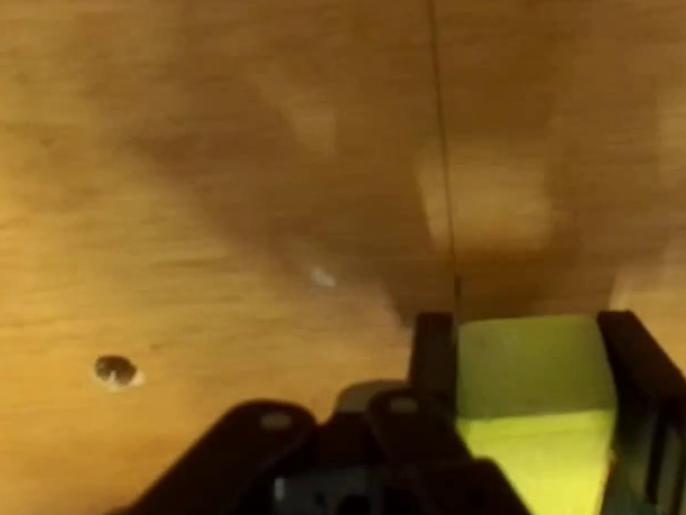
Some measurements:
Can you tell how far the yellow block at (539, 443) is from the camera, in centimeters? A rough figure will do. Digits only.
14
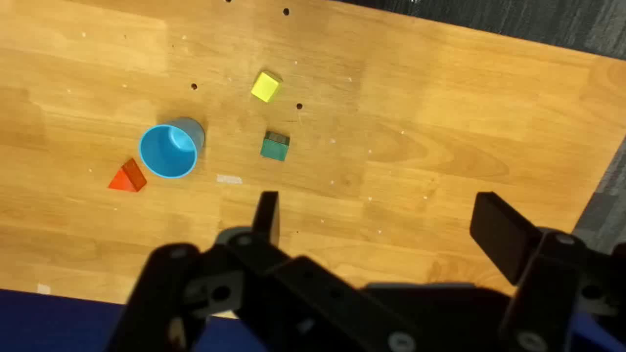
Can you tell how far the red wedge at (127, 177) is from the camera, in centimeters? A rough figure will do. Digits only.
56
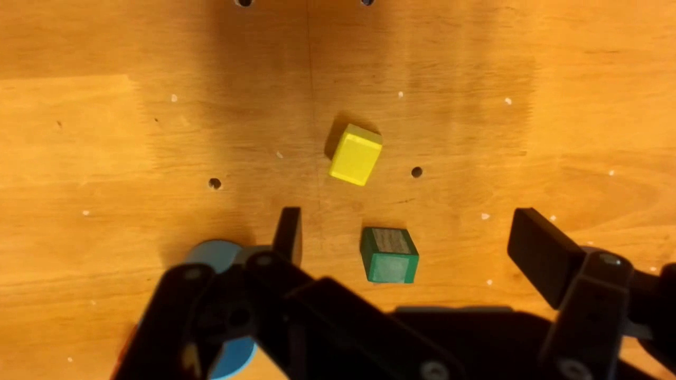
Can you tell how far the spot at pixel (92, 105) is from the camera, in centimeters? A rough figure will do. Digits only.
27
